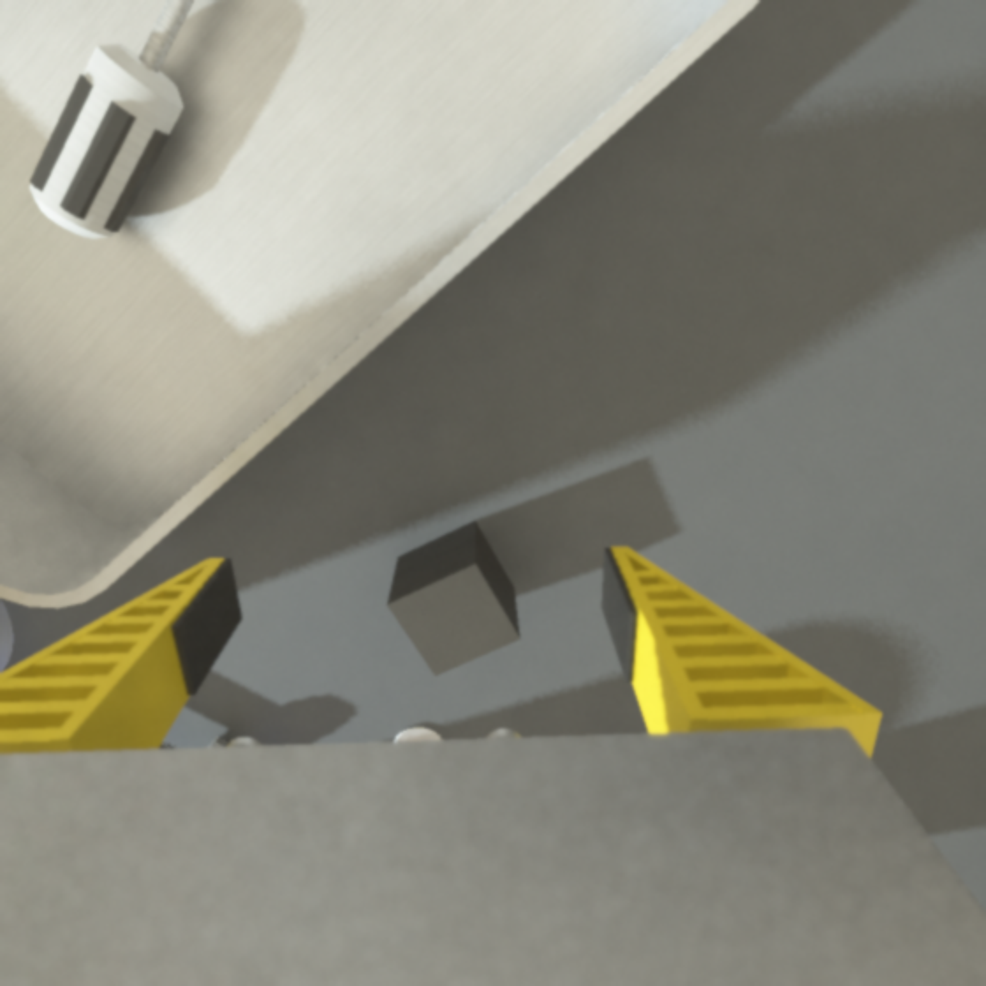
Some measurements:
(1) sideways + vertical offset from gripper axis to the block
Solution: 6 mm to the right, then 26 mm down
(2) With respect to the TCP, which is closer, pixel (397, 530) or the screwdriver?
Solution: pixel (397, 530)
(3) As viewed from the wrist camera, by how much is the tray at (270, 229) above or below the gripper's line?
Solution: 76 mm up
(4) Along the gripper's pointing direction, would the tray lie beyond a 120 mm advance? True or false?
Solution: false
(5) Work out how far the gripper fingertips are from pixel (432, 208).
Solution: roughly 102 mm
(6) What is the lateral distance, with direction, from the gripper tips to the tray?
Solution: 43 mm to the left
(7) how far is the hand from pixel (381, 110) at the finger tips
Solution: roughly 121 mm
